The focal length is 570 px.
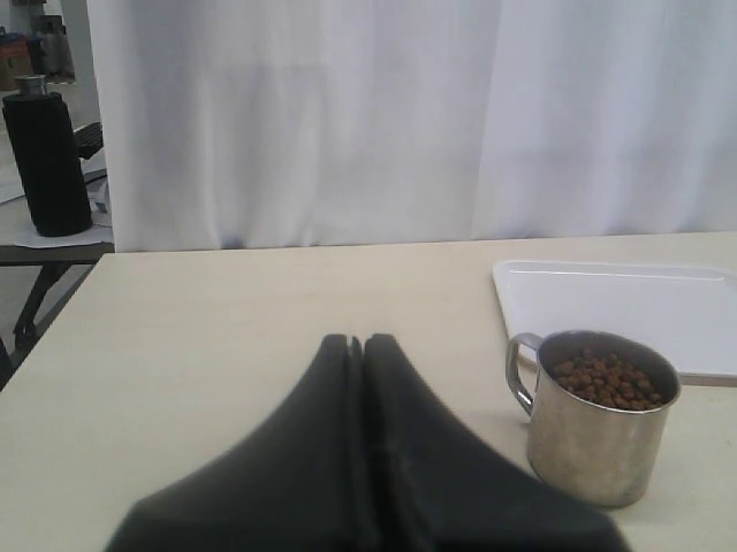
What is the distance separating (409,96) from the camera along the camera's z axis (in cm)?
63.3

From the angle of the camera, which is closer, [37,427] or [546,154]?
[37,427]

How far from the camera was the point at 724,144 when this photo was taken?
705 mm

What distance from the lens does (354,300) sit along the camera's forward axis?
1.910ft

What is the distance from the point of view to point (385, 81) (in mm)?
623

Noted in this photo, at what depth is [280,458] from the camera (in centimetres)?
7.0

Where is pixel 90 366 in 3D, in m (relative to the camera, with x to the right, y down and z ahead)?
(-0.233, 0.098, 0.483)

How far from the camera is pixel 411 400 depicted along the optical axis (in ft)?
0.290

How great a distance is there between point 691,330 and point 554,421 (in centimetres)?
26.6

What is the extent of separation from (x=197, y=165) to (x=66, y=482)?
37.1 cm

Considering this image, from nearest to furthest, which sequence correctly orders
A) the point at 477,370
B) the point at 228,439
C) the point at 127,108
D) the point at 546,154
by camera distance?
the point at 228,439 → the point at 477,370 → the point at 127,108 → the point at 546,154

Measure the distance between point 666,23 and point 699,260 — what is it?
0.271m

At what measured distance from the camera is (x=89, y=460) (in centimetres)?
38.5

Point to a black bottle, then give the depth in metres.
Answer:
[46,161], 0.708 metres

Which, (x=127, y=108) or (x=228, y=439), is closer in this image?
(x=228, y=439)

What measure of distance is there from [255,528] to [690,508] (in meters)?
0.389

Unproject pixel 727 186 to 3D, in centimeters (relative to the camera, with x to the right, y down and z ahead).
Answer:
(46.1, -8.1, 73.2)

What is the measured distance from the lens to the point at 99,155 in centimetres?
98.4
